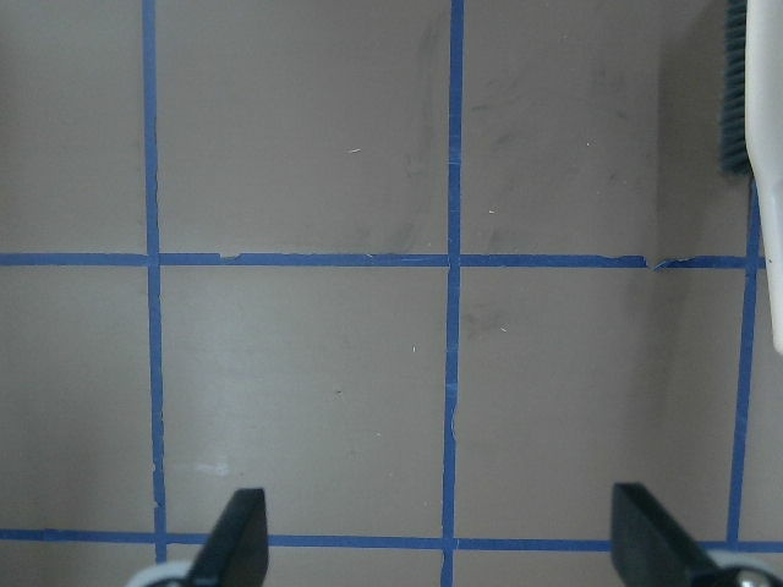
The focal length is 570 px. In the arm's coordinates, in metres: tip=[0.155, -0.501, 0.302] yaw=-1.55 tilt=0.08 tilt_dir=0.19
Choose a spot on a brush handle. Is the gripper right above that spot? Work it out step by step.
Brush handle: pixel (760, 140)
Going straight down, the gripper lands at: (417, 357)
Error right in the picture ≈ 0.239 m
Error up in the picture ≈ 0.153 m
Picture right, in the arm's axes = (cos(yaw), sin(yaw)) = (cos(-1.55), sin(-1.55)) = (0.021, -1.000)
Picture up, in the arm's axes = (-sin(yaw), cos(yaw)) = (1.000, 0.021)
Move = error right * picture right + error up * picture up = 0.239 * (0.021, -1.000) + 0.153 * (1.000, 0.021) = (0.158, -0.236) m
New position = tip + move = (0.155, -0.501) + (0.158, -0.236) = (0.313, -0.737) m
Length of the move = sqrt(0.158^2 + (-0.236)^2) = 0.284 m
Lined up (within 0.02 m)? 0.284 >= 0.02, so no
